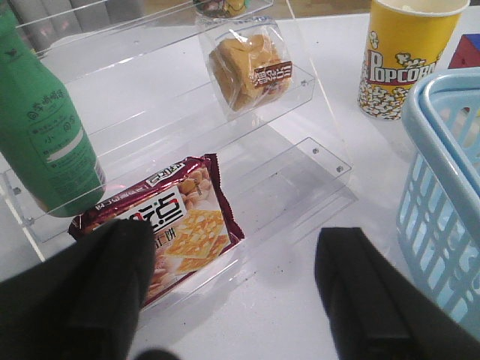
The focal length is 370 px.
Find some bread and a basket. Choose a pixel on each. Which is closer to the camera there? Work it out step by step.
Bread: at (235, 59), depth: about 39.0 cm
Basket: at (439, 210), depth: about 31.8 cm
Compare the depths: 31.8 < 39.0
Answer: basket
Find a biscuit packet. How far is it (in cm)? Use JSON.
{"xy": [184, 204], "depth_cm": 35.4}
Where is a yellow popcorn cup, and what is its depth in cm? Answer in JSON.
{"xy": [410, 31], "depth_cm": 46.3}
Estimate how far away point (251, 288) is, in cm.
40.0
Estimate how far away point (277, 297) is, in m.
0.39
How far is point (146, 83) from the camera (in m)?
0.68
